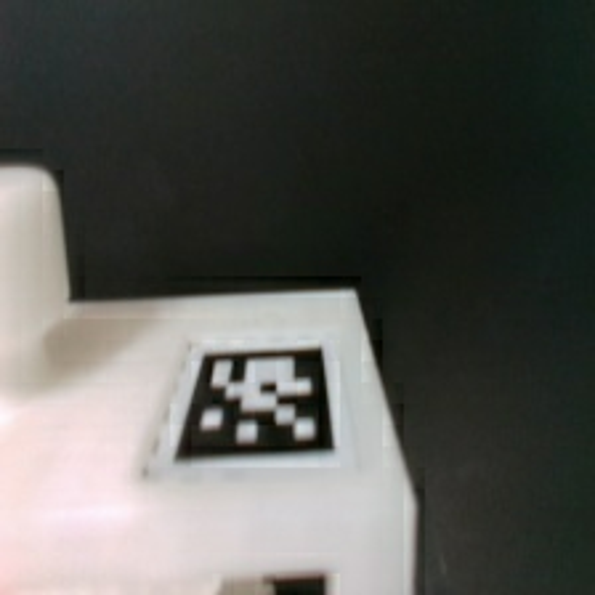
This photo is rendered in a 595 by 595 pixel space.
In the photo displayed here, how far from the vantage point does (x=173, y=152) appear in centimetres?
9.3

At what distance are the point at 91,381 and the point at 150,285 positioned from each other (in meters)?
0.034

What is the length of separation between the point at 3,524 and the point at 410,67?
0.280 feet

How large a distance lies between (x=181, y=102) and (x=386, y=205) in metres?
0.048

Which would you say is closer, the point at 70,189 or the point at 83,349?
the point at 83,349

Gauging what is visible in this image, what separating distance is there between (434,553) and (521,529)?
0.078 feet

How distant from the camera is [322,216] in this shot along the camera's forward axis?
0.097m

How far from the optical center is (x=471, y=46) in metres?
0.094

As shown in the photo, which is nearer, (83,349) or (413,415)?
(83,349)

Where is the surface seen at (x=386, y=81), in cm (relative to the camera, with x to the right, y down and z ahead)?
(1.9, -2.7, 9.4)

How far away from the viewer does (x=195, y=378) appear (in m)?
0.065

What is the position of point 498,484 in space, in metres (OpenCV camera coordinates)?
(0.051, 0.028, 0.110)

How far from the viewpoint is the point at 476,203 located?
0.325ft

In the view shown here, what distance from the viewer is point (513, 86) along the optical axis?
0.314 feet

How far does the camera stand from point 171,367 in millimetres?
67

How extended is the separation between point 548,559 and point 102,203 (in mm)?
125

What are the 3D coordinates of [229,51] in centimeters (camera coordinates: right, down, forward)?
(-1.6, -2.9, 9.1)

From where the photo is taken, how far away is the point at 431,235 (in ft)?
0.326

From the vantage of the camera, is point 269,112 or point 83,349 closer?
point 83,349

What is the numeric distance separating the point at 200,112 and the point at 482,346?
0.074 m

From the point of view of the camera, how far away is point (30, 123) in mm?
91
